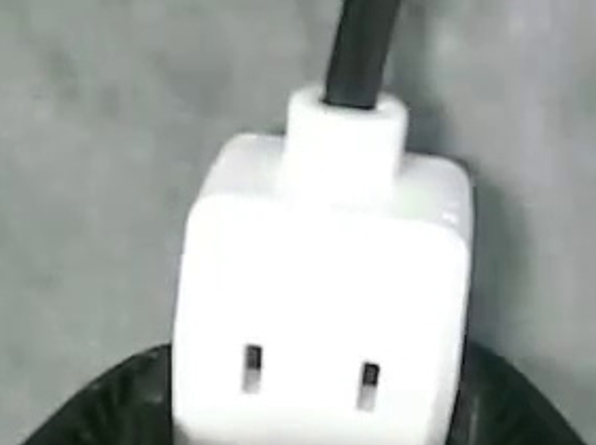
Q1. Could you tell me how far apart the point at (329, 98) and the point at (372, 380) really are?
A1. Roughly 3.0 cm

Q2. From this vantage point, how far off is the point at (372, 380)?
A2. Roughly 10.1 cm

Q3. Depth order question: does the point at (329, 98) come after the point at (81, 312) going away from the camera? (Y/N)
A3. N

